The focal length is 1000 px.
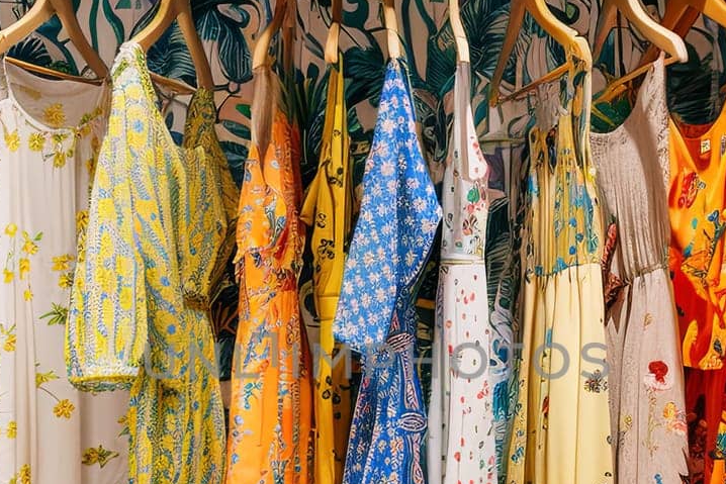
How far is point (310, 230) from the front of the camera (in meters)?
1.52

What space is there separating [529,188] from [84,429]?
74 centimetres

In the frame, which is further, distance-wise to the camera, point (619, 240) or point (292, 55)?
point (292, 55)

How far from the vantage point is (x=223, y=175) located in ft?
5.10

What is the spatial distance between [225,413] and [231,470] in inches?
13.0

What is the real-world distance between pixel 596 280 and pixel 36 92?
2.77ft

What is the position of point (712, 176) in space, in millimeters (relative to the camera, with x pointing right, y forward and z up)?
(450, 1304, 83)

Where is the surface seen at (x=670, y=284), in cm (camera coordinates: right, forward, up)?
(41, 133, -6)

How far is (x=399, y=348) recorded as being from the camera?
1.32 metres

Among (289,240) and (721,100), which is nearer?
(289,240)

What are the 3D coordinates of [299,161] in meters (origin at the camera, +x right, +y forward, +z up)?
(-0.09, 1.53, 0.12)

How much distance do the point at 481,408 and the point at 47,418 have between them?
2.04ft

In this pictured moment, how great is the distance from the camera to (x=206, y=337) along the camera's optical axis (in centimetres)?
144

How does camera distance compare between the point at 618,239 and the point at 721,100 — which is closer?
the point at 618,239

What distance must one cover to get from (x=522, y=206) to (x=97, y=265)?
66cm

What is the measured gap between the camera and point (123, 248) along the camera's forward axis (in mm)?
1252

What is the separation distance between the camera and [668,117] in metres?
1.37

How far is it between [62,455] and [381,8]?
0.83 metres

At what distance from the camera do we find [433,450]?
1337 millimetres

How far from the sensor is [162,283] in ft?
4.24

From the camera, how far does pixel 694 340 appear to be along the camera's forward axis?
130 cm
